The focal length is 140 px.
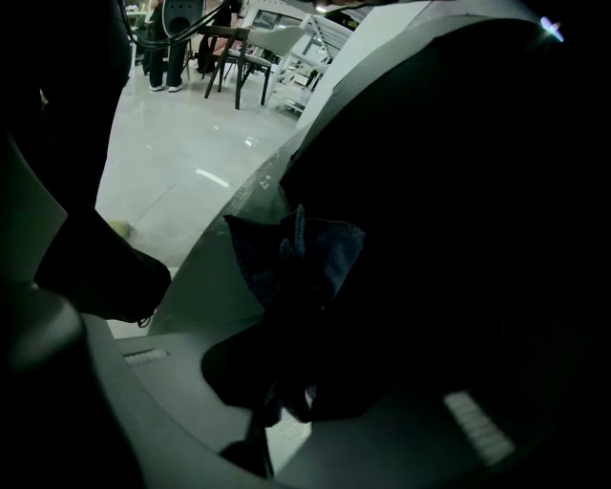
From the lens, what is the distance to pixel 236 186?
54.4cm

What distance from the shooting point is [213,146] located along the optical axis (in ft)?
1.936

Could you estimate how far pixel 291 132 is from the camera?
3.352ft

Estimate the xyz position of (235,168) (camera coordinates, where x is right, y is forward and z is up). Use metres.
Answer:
(-0.313, 0.586, 0.335)

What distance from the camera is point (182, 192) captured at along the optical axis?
1.387ft

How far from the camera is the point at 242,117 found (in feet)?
2.775

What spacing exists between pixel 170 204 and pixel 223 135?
0.569 m

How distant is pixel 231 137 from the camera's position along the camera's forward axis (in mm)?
683

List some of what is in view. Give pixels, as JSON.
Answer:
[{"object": "crumpled dark blue cloth", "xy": [297, 263]}]

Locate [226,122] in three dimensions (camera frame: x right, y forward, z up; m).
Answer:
(-0.518, 0.742, 0.802)

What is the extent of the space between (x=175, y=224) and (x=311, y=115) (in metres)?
1.259

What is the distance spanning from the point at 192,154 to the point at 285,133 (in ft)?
2.417

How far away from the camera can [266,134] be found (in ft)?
2.784

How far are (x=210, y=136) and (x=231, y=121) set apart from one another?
0.282 meters

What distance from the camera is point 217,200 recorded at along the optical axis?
1.577 ft
